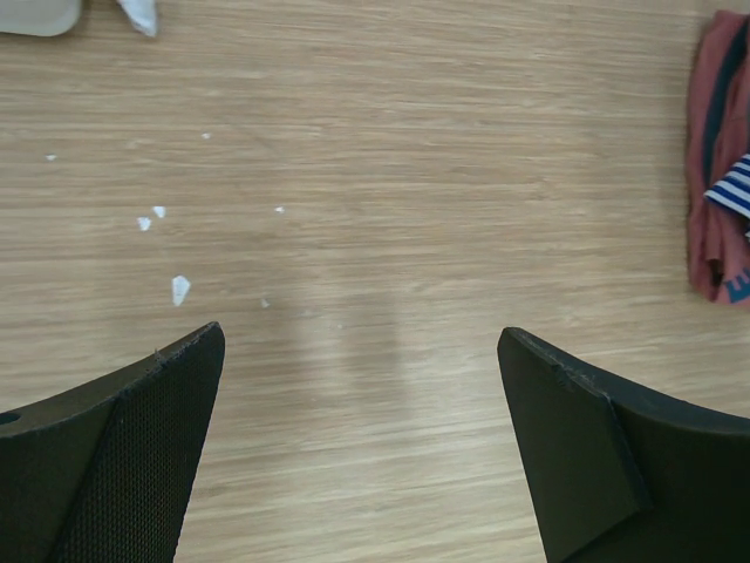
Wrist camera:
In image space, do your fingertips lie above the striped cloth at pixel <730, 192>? no
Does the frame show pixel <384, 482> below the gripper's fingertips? yes
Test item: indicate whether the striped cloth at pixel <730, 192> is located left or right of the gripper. right
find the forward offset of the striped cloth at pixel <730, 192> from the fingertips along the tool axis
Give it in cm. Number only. 16.1
